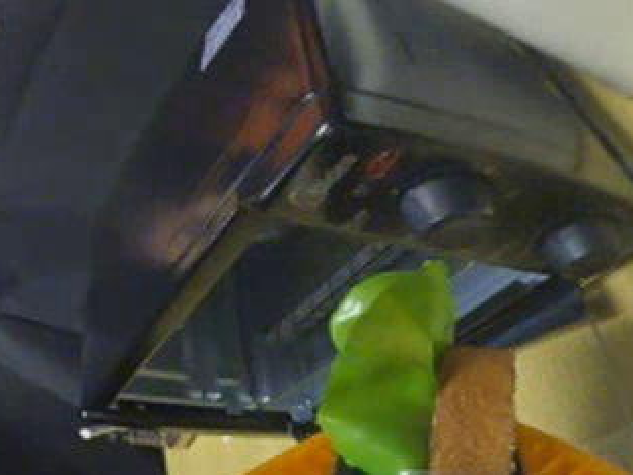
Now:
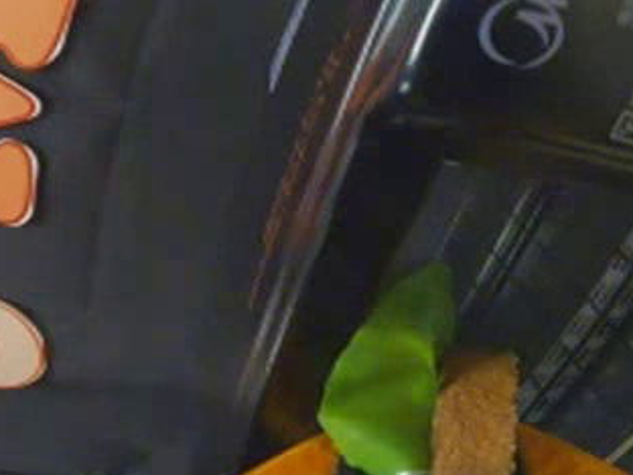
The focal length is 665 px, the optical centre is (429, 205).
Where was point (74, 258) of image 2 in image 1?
[1, 105]
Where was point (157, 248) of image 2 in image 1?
[77, 105]
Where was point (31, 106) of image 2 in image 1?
out of view
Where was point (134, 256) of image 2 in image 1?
[57, 108]
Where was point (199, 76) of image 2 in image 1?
out of view
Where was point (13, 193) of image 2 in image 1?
out of view
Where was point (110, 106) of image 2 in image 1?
out of view
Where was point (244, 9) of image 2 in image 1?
out of view
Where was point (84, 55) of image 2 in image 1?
out of view
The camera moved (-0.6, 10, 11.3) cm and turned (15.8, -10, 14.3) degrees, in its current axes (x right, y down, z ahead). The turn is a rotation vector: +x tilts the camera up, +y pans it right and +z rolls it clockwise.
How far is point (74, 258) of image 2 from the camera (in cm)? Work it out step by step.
Match in image 1: (1, 105)
Lens distortion: too large to triangulate
Depth by eye ≈ 58.1 cm
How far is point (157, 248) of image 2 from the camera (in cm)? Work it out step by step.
Match in image 1: (77, 105)
Lens distortion: too large to triangulate
Depth by eye ≈ 59.8 cm
